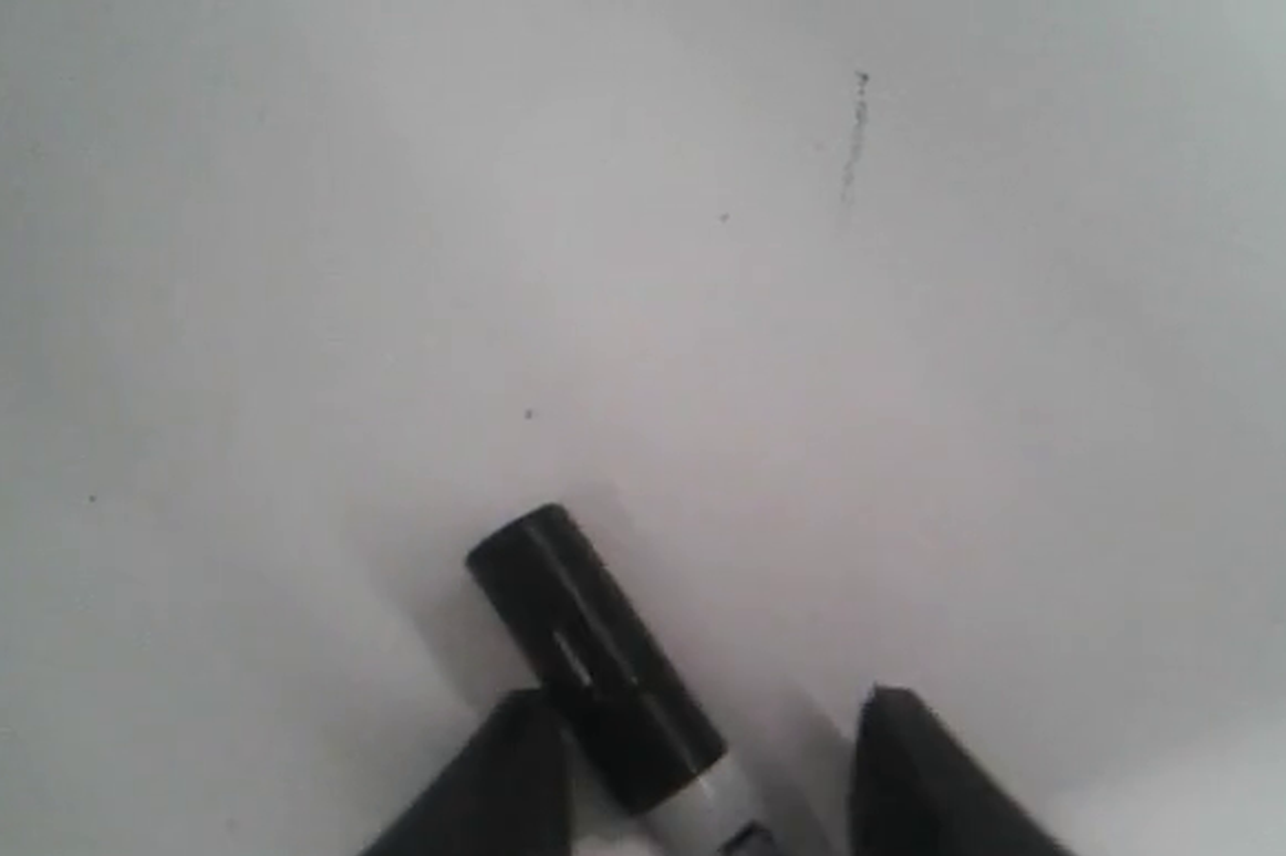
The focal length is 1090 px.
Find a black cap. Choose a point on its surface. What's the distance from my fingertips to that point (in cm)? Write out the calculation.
Where the fingertips would meet: pixel (710, 771), depth: about 12.0 cm
Black cap: pixel (634, 713), depth: about 12.8 cm
Forward = object depth - fingertip depth = 12.8 - 12.0 = 0.8 cm
Right of the fingertips: about -0.9 cm
Down from the fingertips: about -0.5 cm
Straight-line distance = sqrt(forward^2 + right^2 + down^2) = sqrt(0.8^2 + (-0.9)^2 + (-0.5)^2) = 1.3 cm
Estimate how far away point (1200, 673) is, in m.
0.14
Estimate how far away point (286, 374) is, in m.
0.14
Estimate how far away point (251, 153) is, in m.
0.15
